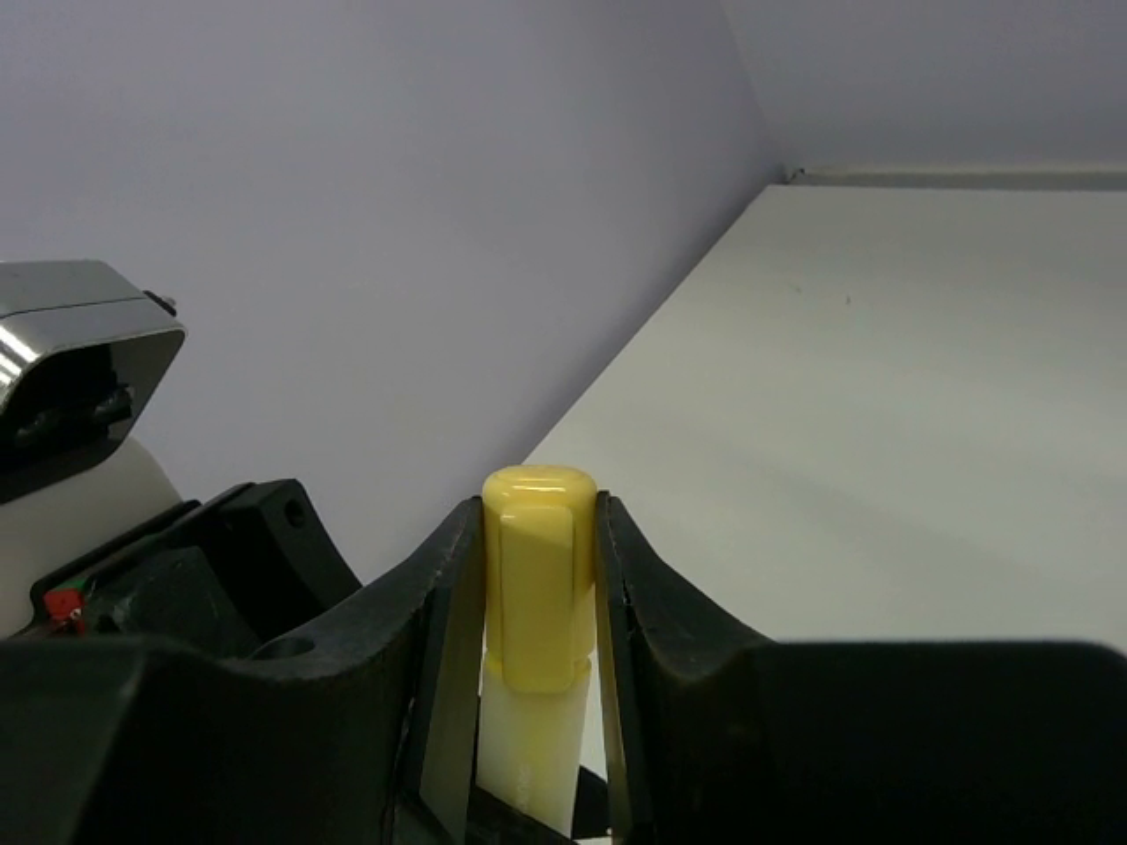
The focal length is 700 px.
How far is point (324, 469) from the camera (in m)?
0.564
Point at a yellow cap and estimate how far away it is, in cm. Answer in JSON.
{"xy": [537, 506], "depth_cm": 13.4}
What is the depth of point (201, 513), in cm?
14.9
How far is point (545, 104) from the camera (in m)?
0.567
